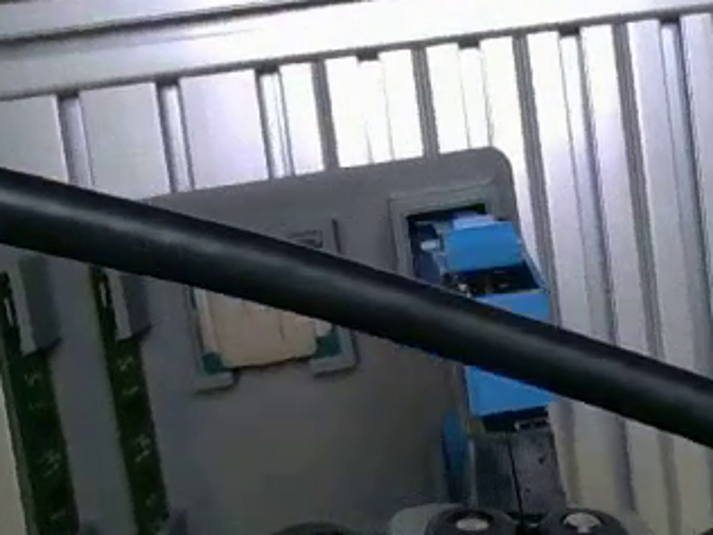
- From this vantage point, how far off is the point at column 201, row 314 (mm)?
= 343
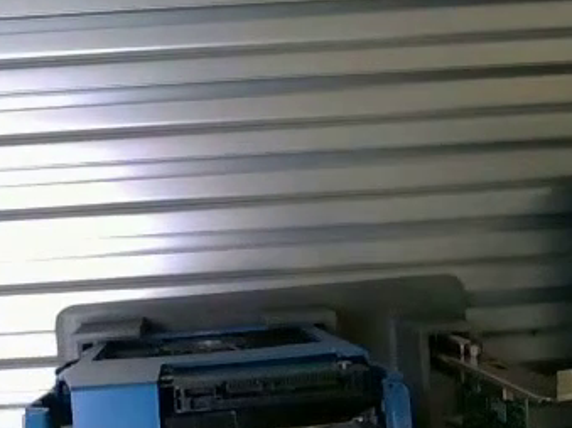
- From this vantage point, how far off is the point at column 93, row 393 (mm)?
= 185
